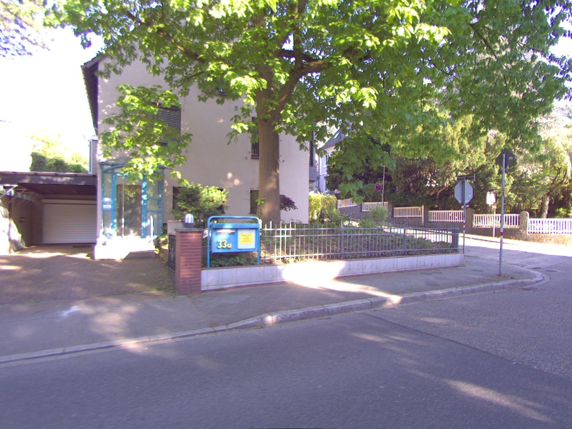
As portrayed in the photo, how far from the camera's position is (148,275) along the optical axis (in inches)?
326

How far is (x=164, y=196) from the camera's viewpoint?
14.5 meters

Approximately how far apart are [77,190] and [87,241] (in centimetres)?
269

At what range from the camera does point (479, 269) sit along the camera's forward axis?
31.7 feet

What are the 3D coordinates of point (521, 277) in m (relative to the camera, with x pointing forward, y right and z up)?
(8.93, 6.07, -1.56)

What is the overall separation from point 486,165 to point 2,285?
24372mm

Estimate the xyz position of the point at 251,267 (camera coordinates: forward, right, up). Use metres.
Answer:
(7.44, -0.71, -1.08)

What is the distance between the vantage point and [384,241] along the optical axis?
10.6 m

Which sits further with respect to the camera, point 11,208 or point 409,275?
point 11,208

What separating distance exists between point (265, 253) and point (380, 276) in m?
2.89

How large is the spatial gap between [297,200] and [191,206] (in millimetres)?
10001

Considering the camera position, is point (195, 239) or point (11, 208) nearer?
point (195, 239)

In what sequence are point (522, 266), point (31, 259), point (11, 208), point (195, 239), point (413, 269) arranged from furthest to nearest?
point (11, 208)
point (522, 266)
point (31, 259)
point (413, 269)
point (195, 239)

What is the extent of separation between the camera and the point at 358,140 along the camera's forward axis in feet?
32.7

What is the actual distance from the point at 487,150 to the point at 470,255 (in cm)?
1472

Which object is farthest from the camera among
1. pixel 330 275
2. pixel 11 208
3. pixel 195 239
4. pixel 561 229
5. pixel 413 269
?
pixel 561 229

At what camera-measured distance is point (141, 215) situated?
12.9 m

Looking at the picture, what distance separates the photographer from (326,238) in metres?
10.2

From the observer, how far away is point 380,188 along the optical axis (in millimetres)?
29591

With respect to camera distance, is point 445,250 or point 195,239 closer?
point 195,239

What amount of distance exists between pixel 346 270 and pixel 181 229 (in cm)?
414

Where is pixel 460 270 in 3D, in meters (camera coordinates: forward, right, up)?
(9.52, 4.80, -1.46)

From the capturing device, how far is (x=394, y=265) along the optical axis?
31.1 feet
